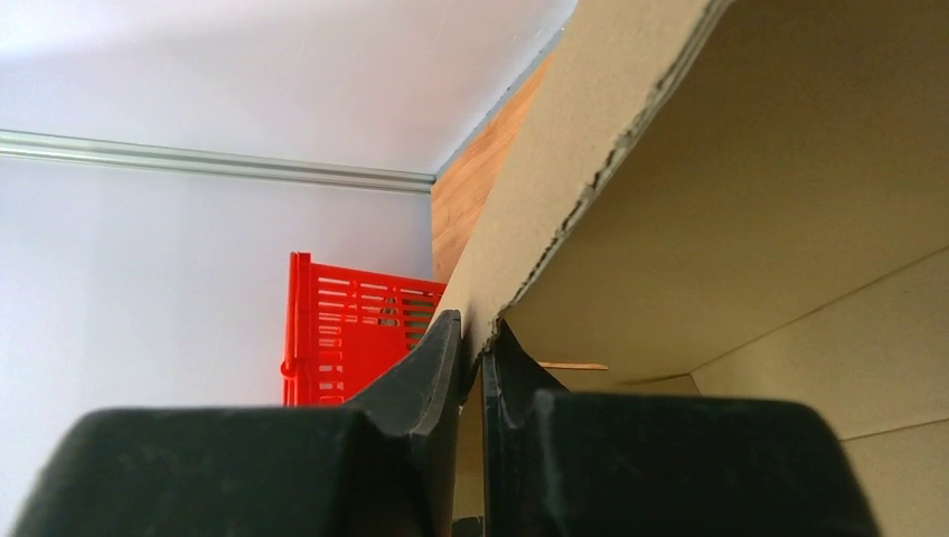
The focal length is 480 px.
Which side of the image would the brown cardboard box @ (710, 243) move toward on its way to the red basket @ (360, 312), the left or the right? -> Left
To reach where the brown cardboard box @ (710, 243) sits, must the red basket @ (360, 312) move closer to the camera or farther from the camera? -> Closer
